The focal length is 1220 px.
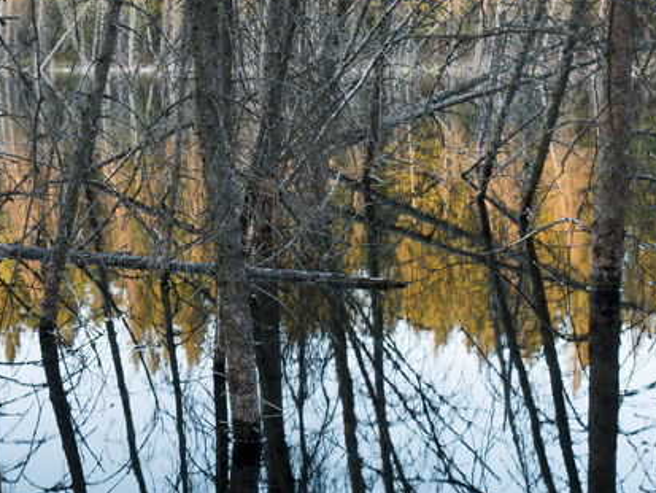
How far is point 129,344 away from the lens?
9.06 meters

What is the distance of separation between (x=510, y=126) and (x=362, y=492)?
27.7 ft

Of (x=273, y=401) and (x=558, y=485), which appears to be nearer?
(x=558, y=485)

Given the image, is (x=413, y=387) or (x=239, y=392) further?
(x=413, y=387)

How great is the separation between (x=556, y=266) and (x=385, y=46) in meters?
7.06

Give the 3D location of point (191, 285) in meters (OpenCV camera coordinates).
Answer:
(-1.22, 0.35, 10.86)

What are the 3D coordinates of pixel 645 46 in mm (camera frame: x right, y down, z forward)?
(1364, -860, 5382)

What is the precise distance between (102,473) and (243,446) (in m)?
0.83

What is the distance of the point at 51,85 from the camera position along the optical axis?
6.03 metres

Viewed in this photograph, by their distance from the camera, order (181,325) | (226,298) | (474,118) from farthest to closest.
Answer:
(474,118) → (181,325) → (226,298)

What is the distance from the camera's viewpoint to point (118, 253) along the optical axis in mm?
10229

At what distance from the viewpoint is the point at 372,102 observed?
9049mm

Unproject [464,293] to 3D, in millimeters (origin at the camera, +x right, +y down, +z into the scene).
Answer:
(1186, 410, 10788)

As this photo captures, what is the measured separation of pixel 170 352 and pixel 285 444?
2.32 m

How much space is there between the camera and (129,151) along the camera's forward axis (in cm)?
589

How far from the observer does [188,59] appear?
656cm

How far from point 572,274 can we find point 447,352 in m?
3.38

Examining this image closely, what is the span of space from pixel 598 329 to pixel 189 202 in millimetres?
8391

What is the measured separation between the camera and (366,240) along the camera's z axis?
13.2 m

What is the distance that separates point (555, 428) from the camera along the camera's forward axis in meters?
7.02

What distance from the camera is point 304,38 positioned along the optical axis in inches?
355

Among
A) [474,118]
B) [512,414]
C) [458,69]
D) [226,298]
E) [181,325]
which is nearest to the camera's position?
[226,298]

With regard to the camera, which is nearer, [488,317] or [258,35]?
[258,35]
